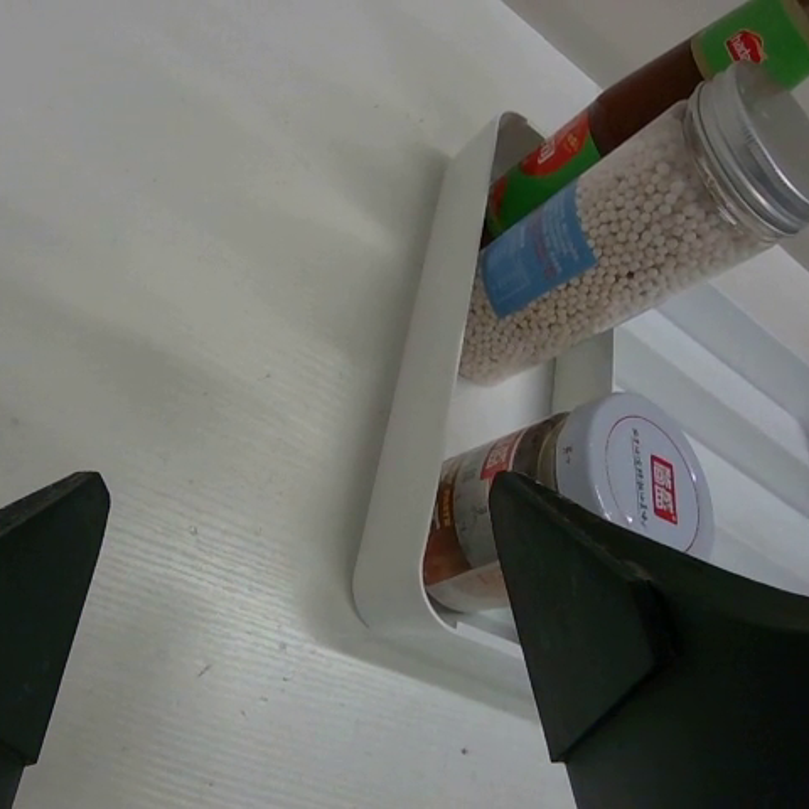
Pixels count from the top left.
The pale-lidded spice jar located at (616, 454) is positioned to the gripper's right.
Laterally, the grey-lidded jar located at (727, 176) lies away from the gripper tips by 5.2 inches right.
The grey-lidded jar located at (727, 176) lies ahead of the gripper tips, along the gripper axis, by 4.0 inches.
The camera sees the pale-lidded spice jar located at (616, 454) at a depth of 7.7 inches.
